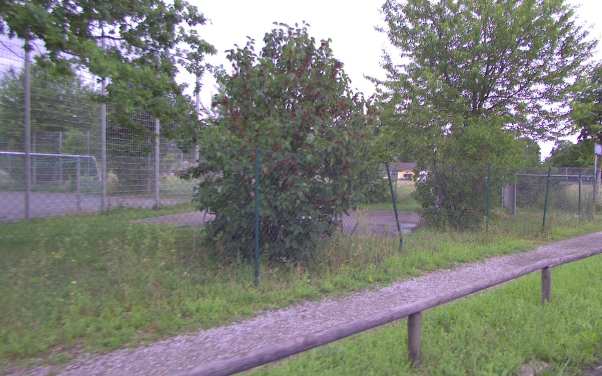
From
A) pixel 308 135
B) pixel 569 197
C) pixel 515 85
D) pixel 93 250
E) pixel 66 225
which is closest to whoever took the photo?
pixel 308 135

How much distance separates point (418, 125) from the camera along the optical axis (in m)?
11.6

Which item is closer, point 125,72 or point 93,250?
point 125,72

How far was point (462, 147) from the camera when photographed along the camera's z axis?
422 inches

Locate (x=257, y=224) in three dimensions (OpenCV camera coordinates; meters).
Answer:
(-0.65, 0.54, 6.24)

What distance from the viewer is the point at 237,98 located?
21.8 feet

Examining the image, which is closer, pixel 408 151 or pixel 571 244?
pixel 571 244

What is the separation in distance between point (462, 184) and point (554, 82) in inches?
249

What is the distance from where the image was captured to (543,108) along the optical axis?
13.8m

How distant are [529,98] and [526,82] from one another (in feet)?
4.58

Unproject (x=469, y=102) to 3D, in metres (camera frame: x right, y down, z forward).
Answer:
(6.04, -2.97, 14.15)

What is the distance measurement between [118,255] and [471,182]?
964cm

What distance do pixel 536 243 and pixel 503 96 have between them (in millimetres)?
7189

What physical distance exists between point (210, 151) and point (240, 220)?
105 cm

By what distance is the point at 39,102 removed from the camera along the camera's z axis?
40.9 feet

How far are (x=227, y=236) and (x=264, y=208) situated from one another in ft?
3.57

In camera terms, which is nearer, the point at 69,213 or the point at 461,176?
the point at 461,176

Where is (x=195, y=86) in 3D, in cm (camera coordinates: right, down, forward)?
(-257, -241, 1013)

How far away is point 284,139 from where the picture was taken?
19.4 ft

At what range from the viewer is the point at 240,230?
630cm

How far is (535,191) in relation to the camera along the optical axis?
19.0m

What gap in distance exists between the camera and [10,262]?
21.6ft

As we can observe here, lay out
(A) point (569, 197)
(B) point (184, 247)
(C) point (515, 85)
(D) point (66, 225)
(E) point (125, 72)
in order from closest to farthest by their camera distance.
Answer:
(E) point (125, 72)
(B) point (184, 247)
(D) point (66, 225)
(C) point (515, 85)
(A) point (569, 197)
